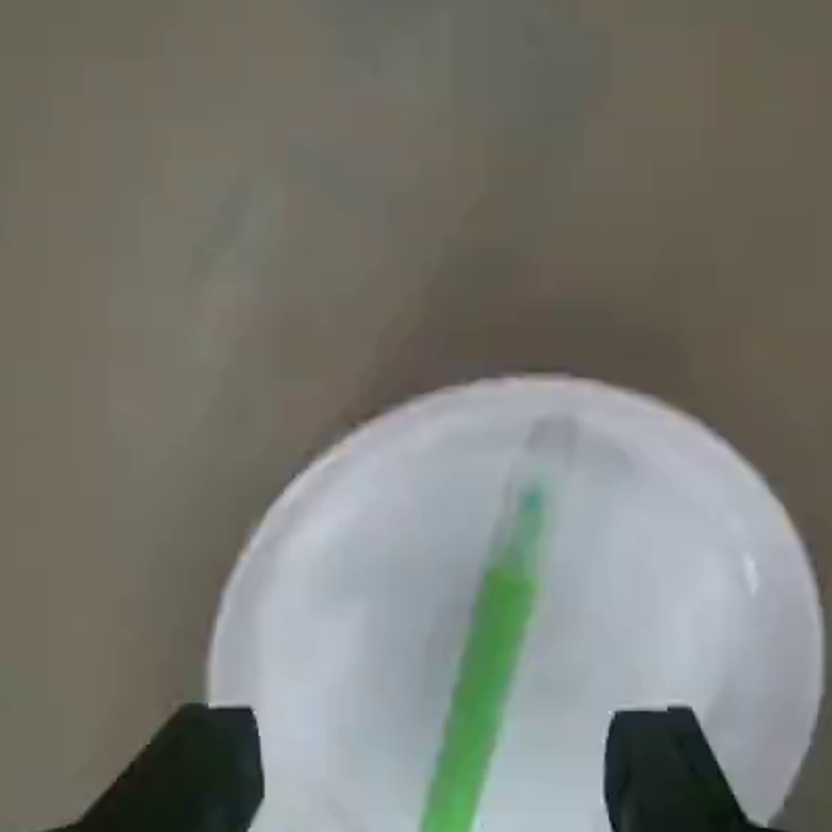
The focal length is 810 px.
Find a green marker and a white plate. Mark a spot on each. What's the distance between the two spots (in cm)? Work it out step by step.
Green marker: at (486, 691), depth ≈ 24.8 cm
White plate: at (714, 566), depth ≈ 24.5 cm
Offset in the image plane ≈ 7.9 cm
Depth offset = 24.8 - 24.5 = 0.3 cm
Distance = √(offset in the image plane² + depth offset²) = √(7.9² + 0.3²) = 7.9 cm
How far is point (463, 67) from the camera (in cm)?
22.3
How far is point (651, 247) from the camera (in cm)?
23.7
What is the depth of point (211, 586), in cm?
23.7
